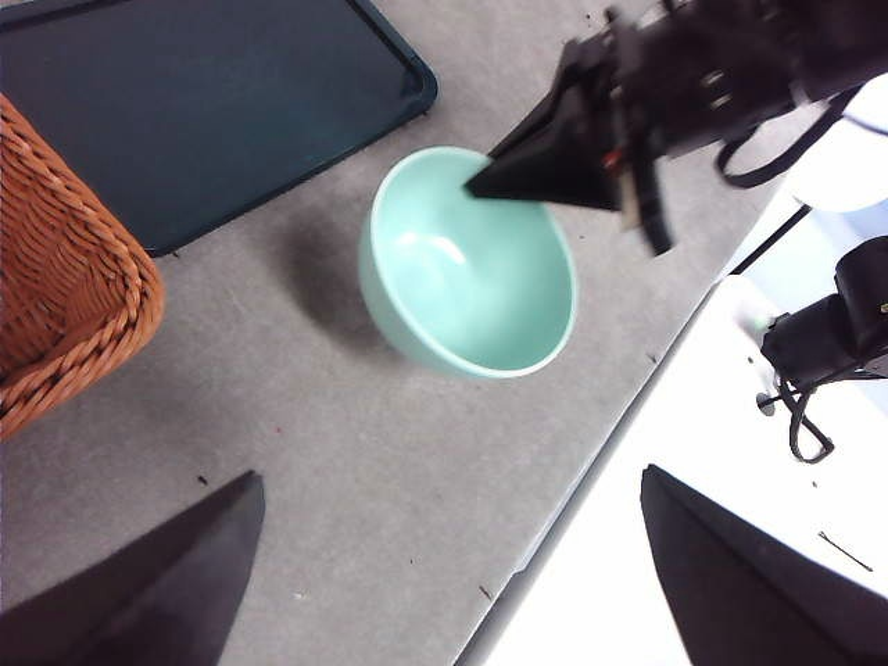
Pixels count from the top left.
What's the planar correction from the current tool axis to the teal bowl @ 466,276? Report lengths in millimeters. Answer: 6 millimeters to the right, then 30 millimeters down
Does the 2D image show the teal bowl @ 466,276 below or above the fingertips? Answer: above
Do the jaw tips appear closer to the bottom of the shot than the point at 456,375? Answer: yes
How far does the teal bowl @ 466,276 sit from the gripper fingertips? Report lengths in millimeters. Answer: 267 millimeters
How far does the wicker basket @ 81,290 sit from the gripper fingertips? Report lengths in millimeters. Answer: 231 millimeters
